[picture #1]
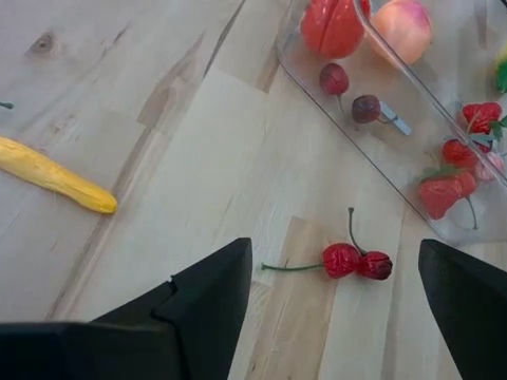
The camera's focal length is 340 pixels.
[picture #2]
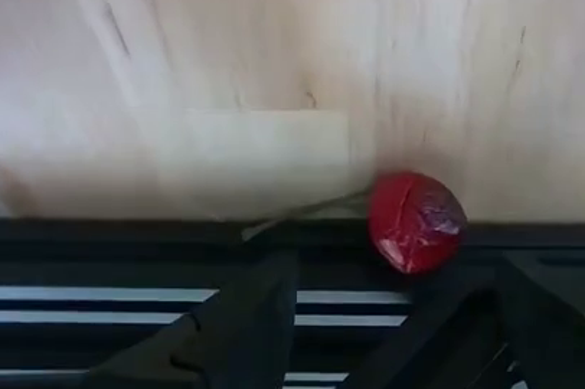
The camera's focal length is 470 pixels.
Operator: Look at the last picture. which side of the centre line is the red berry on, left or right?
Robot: Right
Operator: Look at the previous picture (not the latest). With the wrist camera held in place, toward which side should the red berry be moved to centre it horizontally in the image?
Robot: Left
